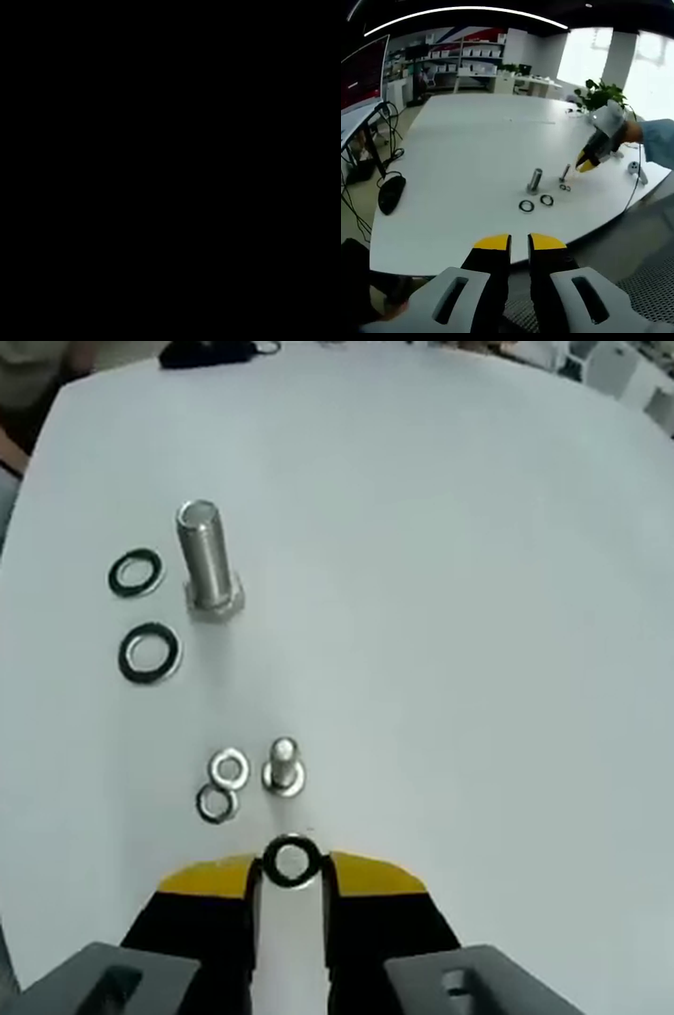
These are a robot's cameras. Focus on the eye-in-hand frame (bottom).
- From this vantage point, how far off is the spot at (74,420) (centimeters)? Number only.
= 28.1
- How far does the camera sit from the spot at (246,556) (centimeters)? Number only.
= 22.7
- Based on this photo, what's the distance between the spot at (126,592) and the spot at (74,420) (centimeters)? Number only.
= 27.1
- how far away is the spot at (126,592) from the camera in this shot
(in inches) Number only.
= 8.1
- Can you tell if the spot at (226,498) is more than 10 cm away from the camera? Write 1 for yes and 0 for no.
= 1
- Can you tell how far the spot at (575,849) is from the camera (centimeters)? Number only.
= 18.4
